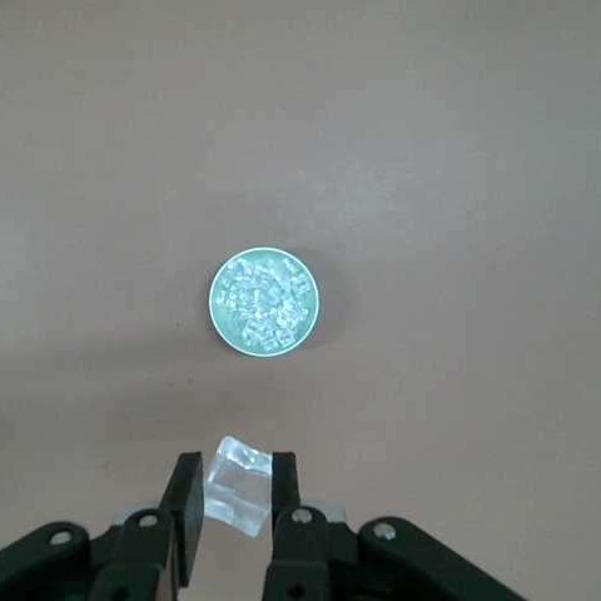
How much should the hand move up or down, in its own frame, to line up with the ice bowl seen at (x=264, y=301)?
Up by 1.0 centimeters.
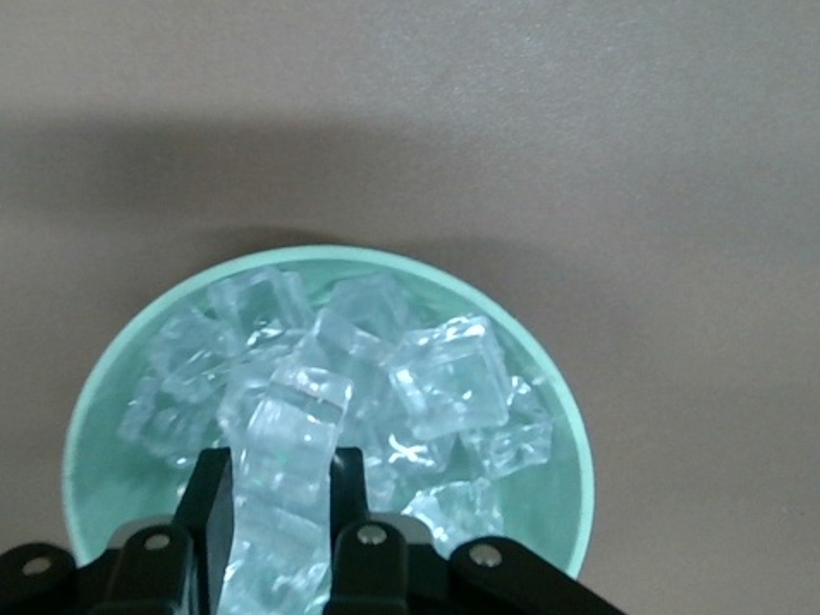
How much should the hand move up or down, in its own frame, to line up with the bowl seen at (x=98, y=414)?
Up by 1.2 centimeters.
